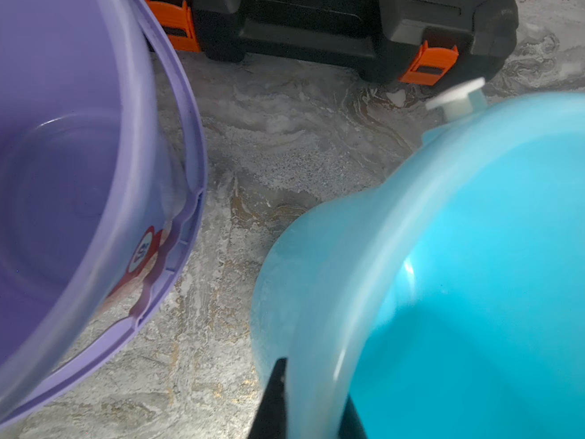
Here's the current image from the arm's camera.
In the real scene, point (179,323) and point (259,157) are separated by 6 inches, point to point.
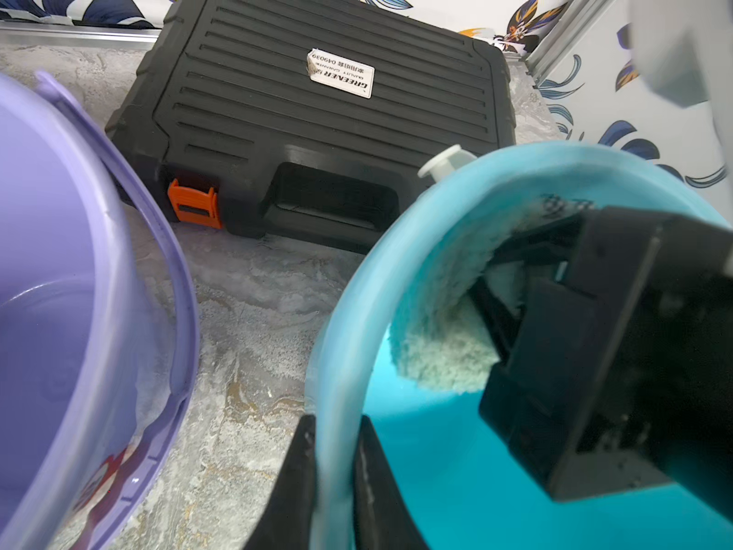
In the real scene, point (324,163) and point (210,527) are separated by 10 inches, point to point.
